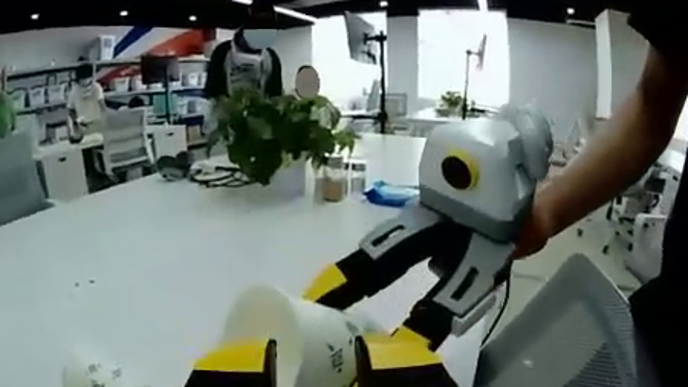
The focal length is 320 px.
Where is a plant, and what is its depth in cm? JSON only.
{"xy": [266, 132], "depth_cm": 77.2}
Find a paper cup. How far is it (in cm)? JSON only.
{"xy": [314, 335], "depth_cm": 13.0}
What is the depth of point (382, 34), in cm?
212.6
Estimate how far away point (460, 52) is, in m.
4.77
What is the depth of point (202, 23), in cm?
575.2
